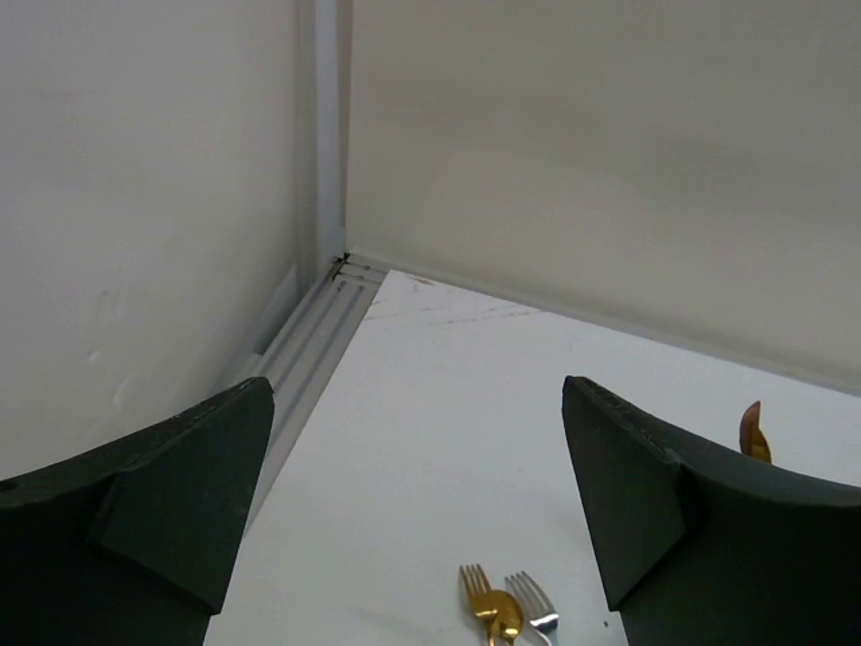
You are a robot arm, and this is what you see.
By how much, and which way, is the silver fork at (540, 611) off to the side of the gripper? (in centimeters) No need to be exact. right by 10
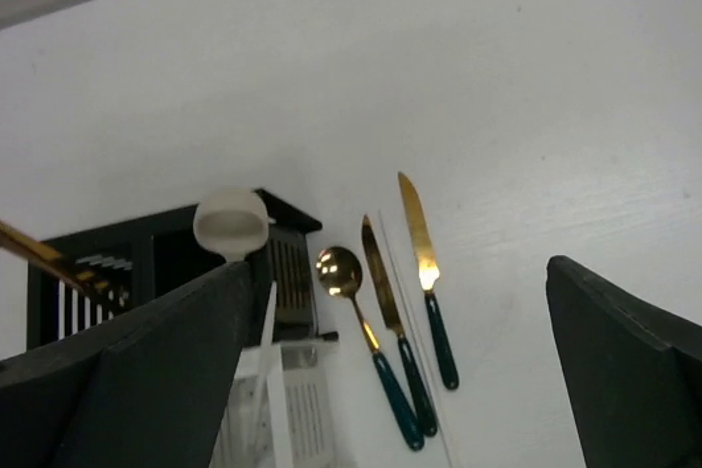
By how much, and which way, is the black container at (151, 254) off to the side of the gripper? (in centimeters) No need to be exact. left by 18
